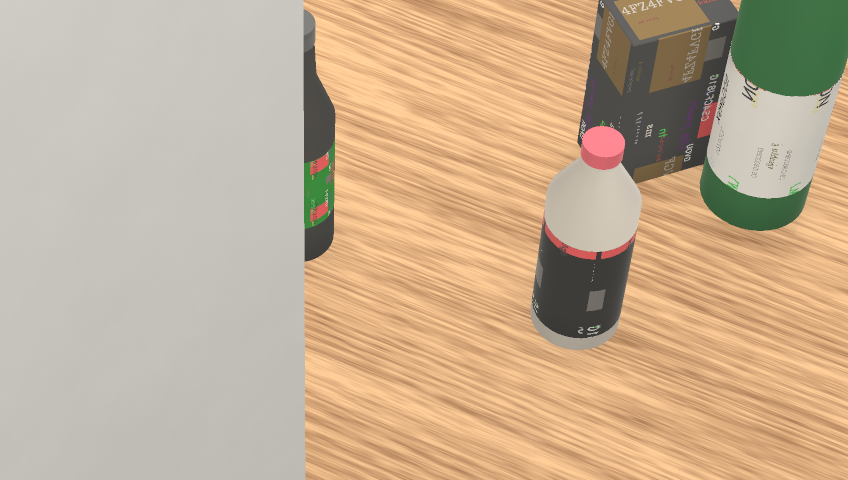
Depth of the point at (772,469) from the viewer? Measure in feet. Number only.
4.7
Depth of the bottle at (586,245) from the viewer? Measure in feet. Number only.
4.6
Depth of the point at (498,274) from the viewer? Measure in feet. Number only.
5.0
Depth of the box at (658,79) from the viewer? Measure in feet. Number only.
4.9
